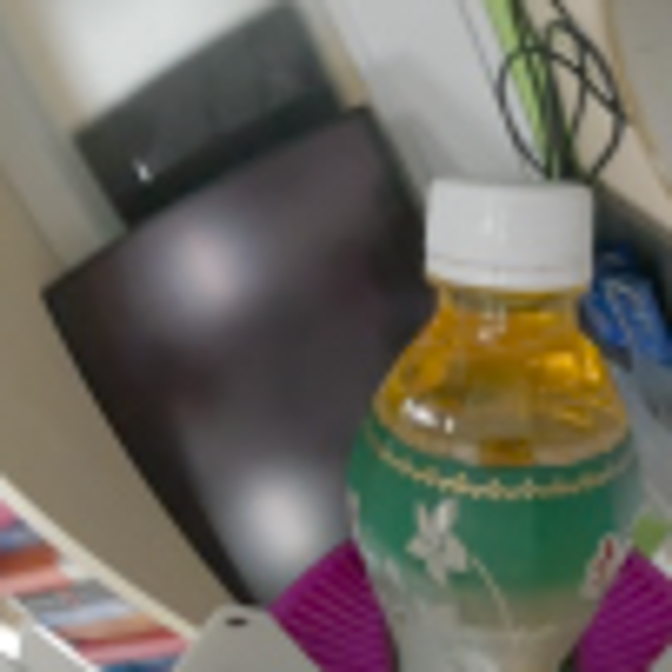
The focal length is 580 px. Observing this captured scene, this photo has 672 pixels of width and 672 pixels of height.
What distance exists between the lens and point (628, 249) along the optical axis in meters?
0.41

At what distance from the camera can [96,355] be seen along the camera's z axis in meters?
0.47

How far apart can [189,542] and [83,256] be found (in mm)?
278

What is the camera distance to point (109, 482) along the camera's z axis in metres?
0.46

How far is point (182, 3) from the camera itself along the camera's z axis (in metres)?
0.41

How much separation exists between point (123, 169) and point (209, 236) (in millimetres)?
127

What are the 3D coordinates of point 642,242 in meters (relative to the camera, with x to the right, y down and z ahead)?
(0.222, -0.067, 0.381)

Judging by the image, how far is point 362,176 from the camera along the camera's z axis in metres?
0.42

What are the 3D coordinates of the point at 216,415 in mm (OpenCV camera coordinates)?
(-102, 66, 476)

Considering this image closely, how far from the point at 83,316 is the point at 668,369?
1.592ft

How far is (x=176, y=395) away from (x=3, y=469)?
0.17 m

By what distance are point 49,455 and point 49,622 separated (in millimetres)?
316

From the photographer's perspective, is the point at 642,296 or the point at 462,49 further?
the point at 462,49

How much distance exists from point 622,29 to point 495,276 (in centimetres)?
7.5

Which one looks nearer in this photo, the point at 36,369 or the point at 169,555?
the point at 36,369

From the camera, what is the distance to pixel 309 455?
48.2 cm

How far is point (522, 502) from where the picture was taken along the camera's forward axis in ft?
0.28

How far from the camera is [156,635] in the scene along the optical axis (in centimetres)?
56.3

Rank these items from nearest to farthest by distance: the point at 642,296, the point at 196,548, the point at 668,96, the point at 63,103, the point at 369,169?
the point at 668,96 < the point at 642,296 < the point at 369,169 < the point at 63,103 < the point at 196,548

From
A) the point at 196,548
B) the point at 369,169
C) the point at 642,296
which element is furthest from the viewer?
the point at 196,548

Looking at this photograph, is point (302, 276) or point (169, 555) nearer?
point (302, 276)

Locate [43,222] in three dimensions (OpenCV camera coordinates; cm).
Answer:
(-27.9, -9.6, 48.5)

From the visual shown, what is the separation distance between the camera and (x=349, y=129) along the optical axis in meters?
0.41
